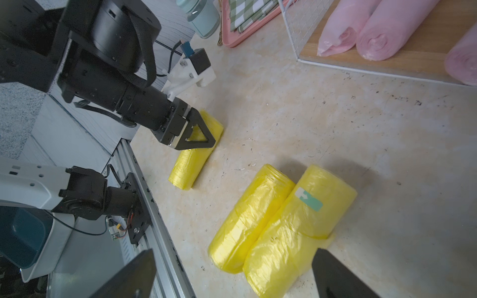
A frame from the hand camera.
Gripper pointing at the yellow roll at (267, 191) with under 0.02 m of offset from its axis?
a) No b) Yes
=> a
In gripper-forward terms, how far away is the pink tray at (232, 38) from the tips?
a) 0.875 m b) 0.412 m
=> b
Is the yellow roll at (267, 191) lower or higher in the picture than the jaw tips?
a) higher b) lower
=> a
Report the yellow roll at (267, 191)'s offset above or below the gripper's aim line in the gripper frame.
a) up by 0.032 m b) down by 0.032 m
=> b
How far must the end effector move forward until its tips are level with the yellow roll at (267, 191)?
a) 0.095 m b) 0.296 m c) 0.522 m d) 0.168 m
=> a
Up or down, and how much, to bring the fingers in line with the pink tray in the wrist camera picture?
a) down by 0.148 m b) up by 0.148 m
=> b
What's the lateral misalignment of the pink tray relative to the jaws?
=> left by 0.010 m
